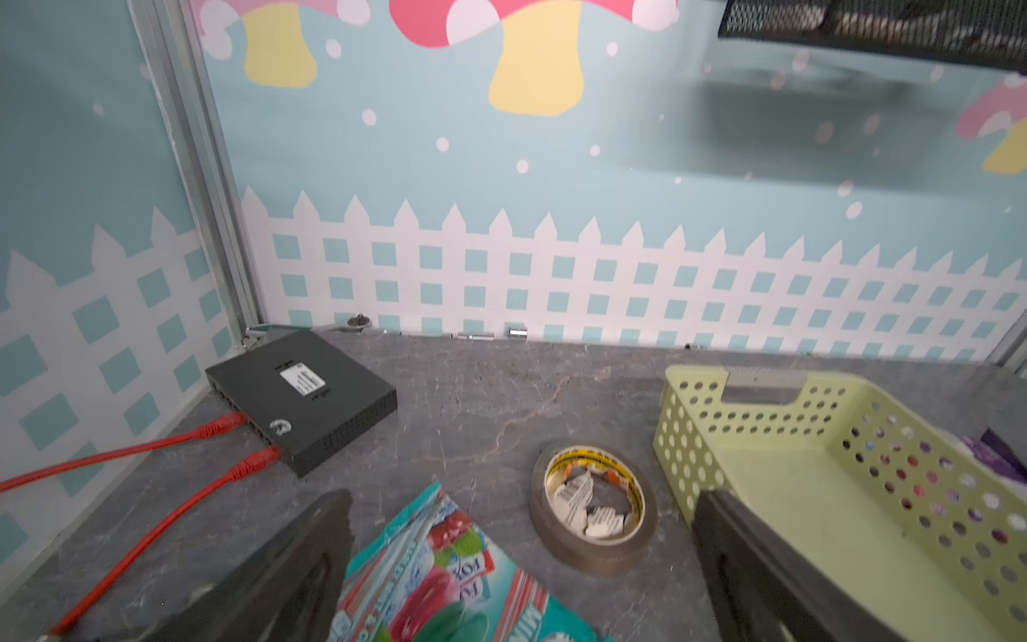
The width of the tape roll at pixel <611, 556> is 9.6 centimetres.
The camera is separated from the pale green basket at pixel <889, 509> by 31.4 centimetres.
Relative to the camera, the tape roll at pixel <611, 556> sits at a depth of 24.9 centimetres.
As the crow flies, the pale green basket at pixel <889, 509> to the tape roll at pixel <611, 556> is 26.8 centimetres.
